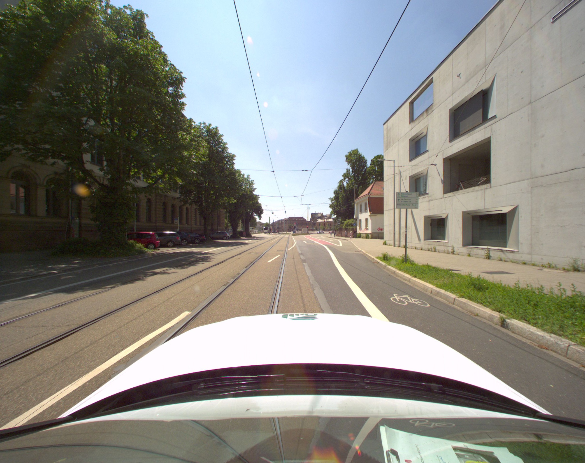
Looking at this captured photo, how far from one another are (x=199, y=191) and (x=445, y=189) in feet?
84.5

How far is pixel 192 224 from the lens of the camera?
38507 mm

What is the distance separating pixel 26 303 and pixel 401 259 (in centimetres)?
1227

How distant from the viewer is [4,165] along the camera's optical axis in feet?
45.3

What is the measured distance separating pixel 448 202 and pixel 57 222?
28654 mm

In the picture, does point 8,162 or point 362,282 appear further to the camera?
point 8,162

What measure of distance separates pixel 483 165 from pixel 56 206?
32.8 metres

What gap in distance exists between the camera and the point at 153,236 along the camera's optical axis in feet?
59.1

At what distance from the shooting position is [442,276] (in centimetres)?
727

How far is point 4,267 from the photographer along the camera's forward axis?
8.85 m

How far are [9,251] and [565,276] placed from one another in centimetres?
2695

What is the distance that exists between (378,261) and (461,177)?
9.61 metres

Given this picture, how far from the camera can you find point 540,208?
30.1ft

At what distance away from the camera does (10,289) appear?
5706 millimetres

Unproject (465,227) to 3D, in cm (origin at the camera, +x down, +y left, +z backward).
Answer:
(-13, -1031, -1335)

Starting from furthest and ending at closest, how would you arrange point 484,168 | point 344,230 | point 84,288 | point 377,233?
point 344,230 → point 377,233 → point 484,168 → point 84,288

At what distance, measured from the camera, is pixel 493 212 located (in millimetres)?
11760

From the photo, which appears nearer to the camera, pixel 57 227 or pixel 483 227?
pixel 483 227

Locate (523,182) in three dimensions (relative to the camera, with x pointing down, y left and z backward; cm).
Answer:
(-210, -1022, -986)

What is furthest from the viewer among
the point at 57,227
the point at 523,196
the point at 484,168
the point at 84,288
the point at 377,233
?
the point at 377,233

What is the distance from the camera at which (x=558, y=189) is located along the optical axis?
8579 millimetres

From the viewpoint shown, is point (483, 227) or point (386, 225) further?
point (386, 225)

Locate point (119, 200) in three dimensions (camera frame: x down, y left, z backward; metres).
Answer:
(-1.86, 11.41, -14.07)
